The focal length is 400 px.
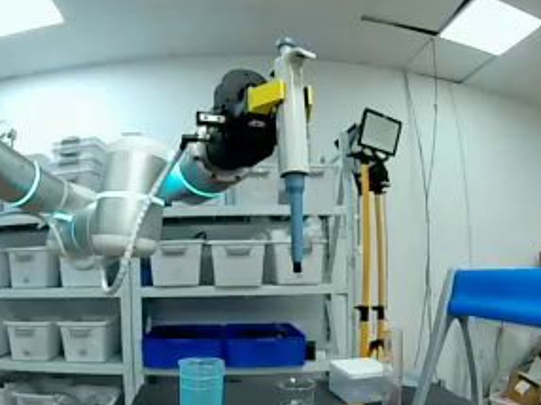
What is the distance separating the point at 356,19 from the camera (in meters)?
2.455

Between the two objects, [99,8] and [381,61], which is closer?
[99,8]

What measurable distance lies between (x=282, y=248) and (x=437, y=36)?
6.316ft

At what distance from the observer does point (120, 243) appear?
1.698 ft

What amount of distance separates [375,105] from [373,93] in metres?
0.099

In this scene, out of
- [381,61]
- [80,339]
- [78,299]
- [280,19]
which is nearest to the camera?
[80,339]

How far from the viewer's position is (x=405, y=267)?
2751 millimetres

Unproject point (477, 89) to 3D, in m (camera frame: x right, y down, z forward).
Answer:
(1.906, -1.111, 3.228)

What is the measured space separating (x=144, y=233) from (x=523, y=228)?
3495 millimetres

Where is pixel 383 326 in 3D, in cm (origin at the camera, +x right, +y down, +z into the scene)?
(68.6, 70.0, 222.8)

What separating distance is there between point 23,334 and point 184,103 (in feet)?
6.088

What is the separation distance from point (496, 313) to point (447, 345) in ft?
8.738

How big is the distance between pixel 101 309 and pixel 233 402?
6.151ft

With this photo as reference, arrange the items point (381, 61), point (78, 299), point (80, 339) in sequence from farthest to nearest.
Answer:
point (381, 61), point (78, 299), point (80, 339)

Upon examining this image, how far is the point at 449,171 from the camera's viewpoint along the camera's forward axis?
117.75 inches

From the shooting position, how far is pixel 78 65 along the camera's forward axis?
8.835 ft

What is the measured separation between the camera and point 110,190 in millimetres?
529

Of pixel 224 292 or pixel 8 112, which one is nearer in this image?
pixel 224 292

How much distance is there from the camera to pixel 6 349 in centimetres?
188.4

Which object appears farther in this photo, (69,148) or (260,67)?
(260,67)

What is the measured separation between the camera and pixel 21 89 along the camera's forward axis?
8.517ft

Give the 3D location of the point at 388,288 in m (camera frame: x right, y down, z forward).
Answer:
(0.849, 0.572, 2.702)

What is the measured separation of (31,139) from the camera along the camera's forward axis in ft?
8.307
